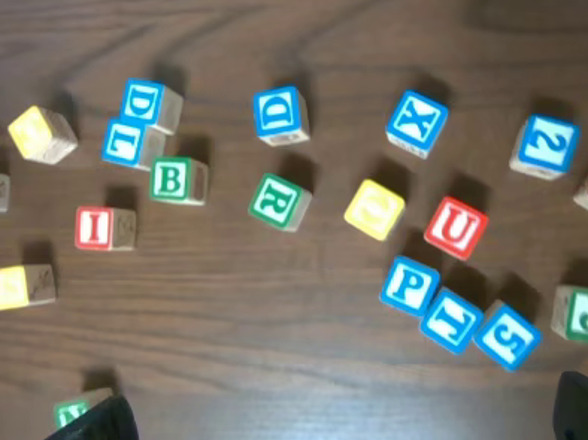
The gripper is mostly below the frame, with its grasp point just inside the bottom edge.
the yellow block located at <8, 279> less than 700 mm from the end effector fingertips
Yes
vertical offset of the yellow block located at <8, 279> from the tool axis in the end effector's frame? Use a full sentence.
The gripper's vertical error to the yellow block located at <8, 279>, expressed in its own frame, is 102 mm down.
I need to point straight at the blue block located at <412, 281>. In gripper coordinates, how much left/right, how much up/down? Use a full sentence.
The in-plane displacement from the gripper axis to the blue block located at <412, 281> amounts to 51 mm to the right and 75 mm down.
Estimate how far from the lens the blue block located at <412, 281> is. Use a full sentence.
The blue block located at <412, 281> lies at roughly 306 mm from the camera.
